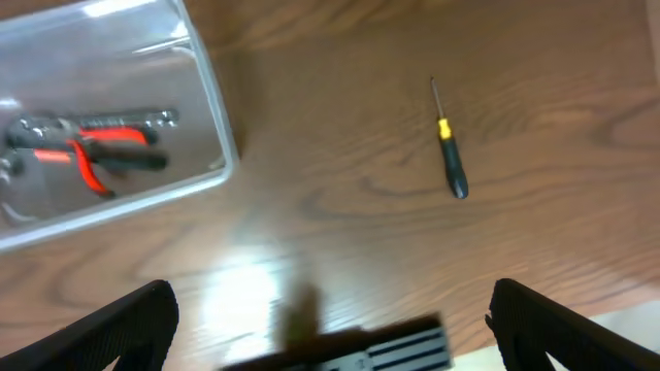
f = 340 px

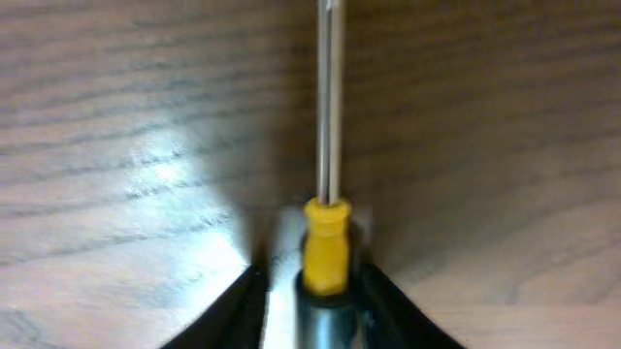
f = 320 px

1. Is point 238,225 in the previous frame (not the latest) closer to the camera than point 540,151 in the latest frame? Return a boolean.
false
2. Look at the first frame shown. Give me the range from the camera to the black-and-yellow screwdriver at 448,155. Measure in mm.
about 406 millimeters
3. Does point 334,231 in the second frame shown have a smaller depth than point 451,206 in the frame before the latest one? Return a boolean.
true
